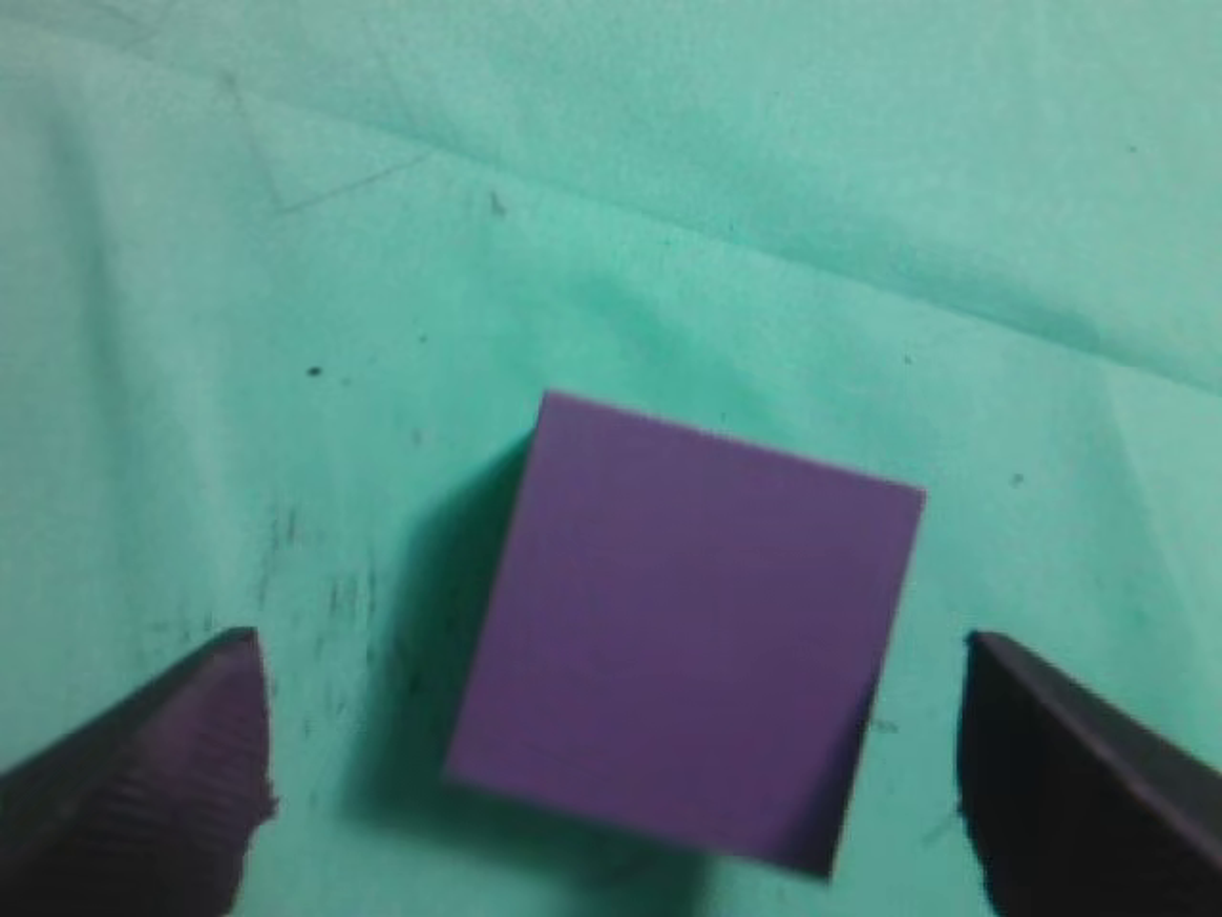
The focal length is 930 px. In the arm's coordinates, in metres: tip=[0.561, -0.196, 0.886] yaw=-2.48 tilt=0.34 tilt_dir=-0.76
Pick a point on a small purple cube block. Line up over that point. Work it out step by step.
Small purple cube block: pixel (686, 652)
Spot straight below the gripper: (609, 590)
Offset right in the picture: about 0.011 m
Offset up in the picture: about -0.009 m
Picture right, in the arm's axes = (cos(yaw), sin(yaw)) = (cos(-2.48), sin(-2.48)) = (-0.789, -0.614)
Picture up, in the arm's axes = (-sin(yaw), cos(yaw)) = (0.614, -0.789)
Move = offset right * picture right + offset up * picture up = 0.011 * (-0.789, -0.614) + (-0.009) * (0.614, -0.789) = (-0.014, 0.000) m
Goal = tip + move = (0.561, -0.196) + (-0.014, 0.000) = (0.547, -0.196) m
Distance to move = sqrt((-0.014)^2 + 0.000^2) = 0.014 m
Already lined up (within 0.02 m)? 0.014 < 0.02, so yes
